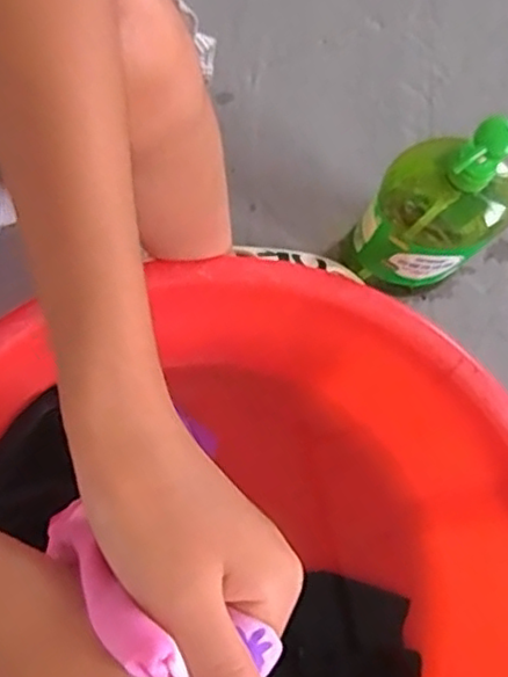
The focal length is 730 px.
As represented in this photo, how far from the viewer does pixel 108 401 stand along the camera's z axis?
0.228 m

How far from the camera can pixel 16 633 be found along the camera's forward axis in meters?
0.216

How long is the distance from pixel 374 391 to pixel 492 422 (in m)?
0.117

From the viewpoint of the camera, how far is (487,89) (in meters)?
0.873

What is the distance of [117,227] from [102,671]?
0.145 m

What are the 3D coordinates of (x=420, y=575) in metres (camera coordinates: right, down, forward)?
(0.161, 0.234, 0.713)

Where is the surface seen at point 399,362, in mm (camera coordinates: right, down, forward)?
(123, 22, 636)

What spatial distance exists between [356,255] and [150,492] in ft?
1.963

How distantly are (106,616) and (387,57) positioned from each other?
802mm

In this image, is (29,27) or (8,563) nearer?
(8,563)

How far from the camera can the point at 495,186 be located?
2.138 feet

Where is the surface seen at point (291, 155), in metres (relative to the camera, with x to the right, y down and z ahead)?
(0.040, -0.203, 0.843)

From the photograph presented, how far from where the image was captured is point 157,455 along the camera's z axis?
22.7 centimetres

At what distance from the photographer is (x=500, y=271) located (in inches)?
32.77

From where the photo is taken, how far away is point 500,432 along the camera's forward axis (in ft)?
1.985

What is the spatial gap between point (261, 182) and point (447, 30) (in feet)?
0.946

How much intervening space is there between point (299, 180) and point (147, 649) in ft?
2.270

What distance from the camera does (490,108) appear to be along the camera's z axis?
86.7 cm

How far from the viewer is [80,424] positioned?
0.229 meters
